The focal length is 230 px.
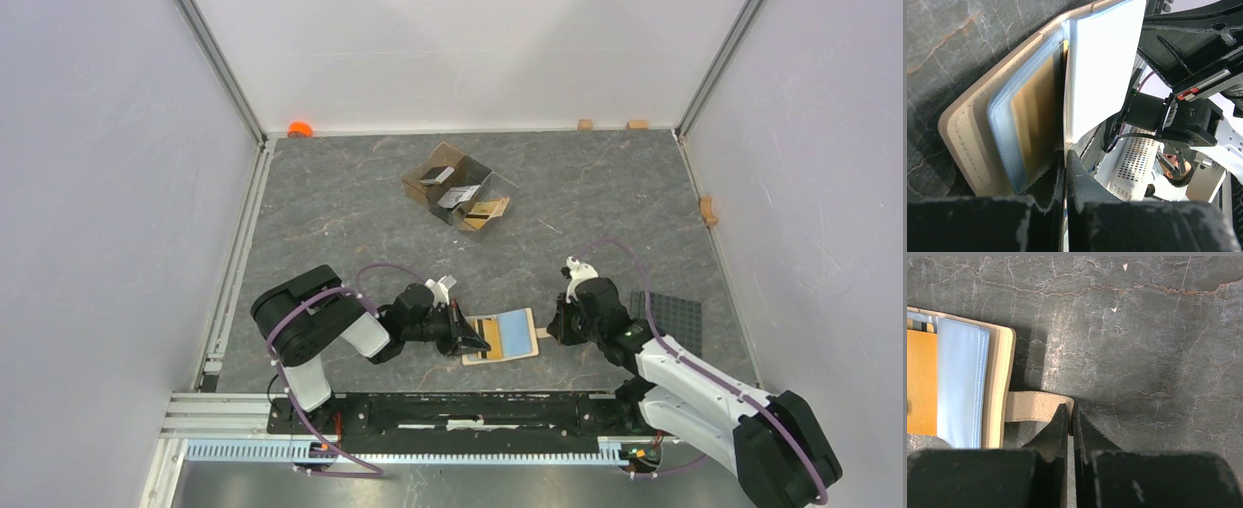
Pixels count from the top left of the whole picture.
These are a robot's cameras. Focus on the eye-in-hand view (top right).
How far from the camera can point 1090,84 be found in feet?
0.50

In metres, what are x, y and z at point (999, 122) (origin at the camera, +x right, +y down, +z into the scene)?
(-0.025, -0.001, 0.075)

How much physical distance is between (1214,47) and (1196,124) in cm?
17.0

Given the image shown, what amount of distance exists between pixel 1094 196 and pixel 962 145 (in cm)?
4.6

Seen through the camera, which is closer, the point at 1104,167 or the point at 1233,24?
the point at 1233,24

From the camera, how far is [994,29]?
7.6 cm

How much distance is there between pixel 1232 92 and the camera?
22.9 cm

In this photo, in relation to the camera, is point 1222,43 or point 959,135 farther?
point 1222,43

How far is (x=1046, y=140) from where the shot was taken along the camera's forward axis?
0.12 metres

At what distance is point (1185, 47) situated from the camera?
0.692 feet

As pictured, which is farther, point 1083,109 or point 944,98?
point 1083,109

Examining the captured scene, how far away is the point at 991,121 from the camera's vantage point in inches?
2.81

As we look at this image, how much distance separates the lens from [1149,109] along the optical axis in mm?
386

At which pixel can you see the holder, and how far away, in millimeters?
(968, 136), 70 millimeters

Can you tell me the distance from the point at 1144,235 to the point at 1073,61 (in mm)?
107

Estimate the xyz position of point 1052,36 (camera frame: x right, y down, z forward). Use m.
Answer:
(-0.011, -0.041, 0.104)

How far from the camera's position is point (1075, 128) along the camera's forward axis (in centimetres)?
15.7

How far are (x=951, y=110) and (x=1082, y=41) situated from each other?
80 mm
